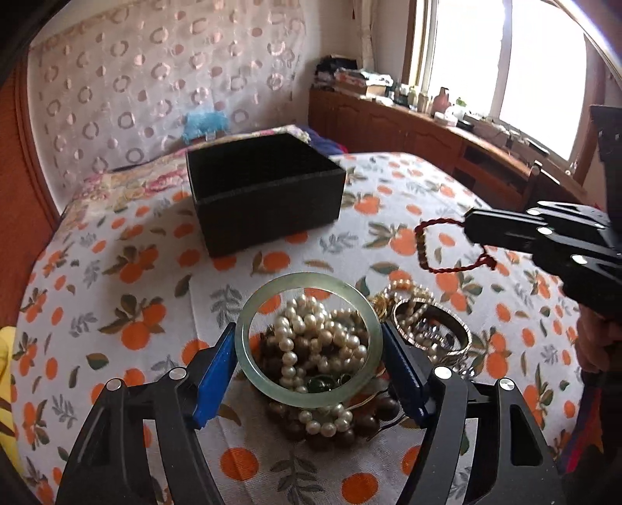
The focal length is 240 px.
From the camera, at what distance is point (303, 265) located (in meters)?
0.193

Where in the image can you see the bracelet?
(421, 241)

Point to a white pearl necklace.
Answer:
(311, 337)

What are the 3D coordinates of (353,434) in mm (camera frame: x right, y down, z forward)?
(22, 87, 98)

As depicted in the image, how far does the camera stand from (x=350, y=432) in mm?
98

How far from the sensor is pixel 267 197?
0.567 ft

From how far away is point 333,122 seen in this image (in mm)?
1755

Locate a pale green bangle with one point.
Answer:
(309, 396)

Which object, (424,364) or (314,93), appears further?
(314,93)

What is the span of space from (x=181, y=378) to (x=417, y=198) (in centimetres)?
31.4

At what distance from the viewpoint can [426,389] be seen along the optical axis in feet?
0.218

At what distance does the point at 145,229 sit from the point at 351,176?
0.863ft

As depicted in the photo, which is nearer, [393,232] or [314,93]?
[393,232]

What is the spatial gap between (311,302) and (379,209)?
15.2cm

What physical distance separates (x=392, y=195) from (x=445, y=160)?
45.03 inches

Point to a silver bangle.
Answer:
[431, 330]

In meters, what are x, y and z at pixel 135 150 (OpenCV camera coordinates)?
(-1.393, -0.901, 1.361)

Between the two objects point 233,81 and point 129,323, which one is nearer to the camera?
point 129,323

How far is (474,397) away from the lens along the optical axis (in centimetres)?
5.7

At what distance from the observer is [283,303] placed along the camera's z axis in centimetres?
16.7

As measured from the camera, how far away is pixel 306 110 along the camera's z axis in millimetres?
1918
